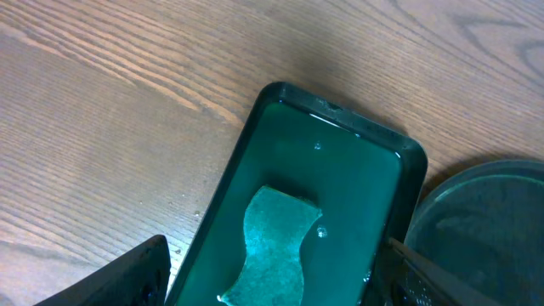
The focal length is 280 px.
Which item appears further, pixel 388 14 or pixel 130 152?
pixel 388 14

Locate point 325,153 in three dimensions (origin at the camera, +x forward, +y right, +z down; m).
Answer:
(0.308, 0.057, 0.000)

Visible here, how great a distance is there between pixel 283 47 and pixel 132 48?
17.1cm

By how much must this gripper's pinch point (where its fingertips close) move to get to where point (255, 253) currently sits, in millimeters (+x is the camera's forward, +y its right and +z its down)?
(166, -17, 61)

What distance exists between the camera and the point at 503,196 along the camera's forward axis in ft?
1.059

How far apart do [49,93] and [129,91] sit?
0.263 feet

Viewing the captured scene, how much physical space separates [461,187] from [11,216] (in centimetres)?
47.2

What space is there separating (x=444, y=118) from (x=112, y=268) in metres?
0.374

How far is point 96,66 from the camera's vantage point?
0.976 feet

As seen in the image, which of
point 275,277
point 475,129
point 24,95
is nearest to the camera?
point 275,277

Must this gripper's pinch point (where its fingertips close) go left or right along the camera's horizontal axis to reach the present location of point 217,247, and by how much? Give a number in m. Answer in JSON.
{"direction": "left", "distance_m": 0.056}

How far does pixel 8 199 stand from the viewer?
266 mm

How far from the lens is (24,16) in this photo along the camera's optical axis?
0.975 ft

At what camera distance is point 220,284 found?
0.272 m

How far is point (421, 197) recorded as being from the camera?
316 mm

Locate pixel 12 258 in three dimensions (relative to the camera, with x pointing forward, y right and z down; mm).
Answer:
(258, -247, 100)

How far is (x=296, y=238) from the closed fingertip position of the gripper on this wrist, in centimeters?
18.0

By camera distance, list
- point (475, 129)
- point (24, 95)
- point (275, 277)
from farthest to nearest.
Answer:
point (475, 129), point (24, 95), point (275, 277)

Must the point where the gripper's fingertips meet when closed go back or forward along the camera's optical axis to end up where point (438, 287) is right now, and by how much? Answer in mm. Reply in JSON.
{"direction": "back", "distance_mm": 33}

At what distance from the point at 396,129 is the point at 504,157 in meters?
0.145

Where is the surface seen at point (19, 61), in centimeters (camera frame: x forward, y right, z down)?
(28.9, -26.9, -9.7)

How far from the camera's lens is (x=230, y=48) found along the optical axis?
0.320 metres

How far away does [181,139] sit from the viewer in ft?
0.969

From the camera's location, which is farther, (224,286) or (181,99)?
(181,99)

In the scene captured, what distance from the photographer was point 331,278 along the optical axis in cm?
28.6

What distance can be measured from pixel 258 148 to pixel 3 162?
25.3 centimetres
